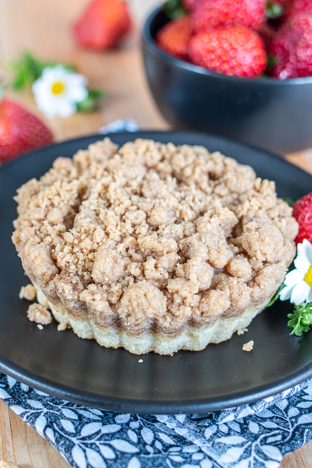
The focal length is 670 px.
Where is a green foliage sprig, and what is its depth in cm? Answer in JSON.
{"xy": [35, 70], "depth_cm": 40.1}
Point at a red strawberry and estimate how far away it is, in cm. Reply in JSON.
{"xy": [229, 51], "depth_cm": 31.1}
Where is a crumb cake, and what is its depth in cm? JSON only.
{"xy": [154, 245], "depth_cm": 25.1}
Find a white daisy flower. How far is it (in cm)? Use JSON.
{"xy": [59, 91], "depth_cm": 38.1}
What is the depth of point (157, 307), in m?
0.239
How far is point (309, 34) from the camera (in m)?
0.310
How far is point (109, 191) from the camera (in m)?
0.270
